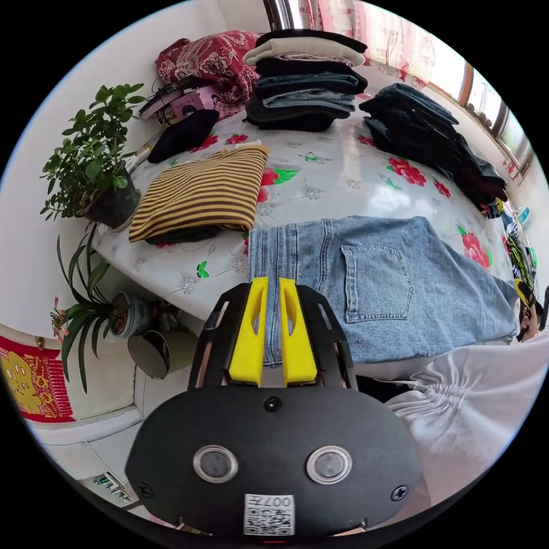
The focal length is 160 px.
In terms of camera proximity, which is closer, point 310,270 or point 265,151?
point 310,270

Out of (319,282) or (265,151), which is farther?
(265,151)

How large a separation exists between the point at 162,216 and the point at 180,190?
0.09 meters

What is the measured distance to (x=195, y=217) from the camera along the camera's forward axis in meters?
0.34

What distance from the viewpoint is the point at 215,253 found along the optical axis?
0.39 meters

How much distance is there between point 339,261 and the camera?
12.35 inches

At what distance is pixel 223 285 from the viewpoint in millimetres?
366

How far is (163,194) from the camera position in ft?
1.19

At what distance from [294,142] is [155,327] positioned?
5.033 ft

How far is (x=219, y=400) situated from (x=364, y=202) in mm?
512

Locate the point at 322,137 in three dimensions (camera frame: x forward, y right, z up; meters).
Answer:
(0.498, 0.183, 0.579)

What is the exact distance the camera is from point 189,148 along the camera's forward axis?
563mm

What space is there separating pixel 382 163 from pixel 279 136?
0.42m

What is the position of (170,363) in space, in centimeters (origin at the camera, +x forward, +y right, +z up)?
(84.6, -71.8, -56.5)

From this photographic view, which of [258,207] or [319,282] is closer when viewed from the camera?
[319,282]

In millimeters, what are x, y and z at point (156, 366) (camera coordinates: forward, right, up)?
(807, -825, -593)

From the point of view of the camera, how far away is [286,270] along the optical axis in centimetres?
32.7

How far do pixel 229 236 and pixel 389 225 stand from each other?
40.4cm

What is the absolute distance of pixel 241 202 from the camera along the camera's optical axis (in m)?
0.36

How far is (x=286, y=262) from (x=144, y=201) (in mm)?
459

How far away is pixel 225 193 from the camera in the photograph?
0.35 metres
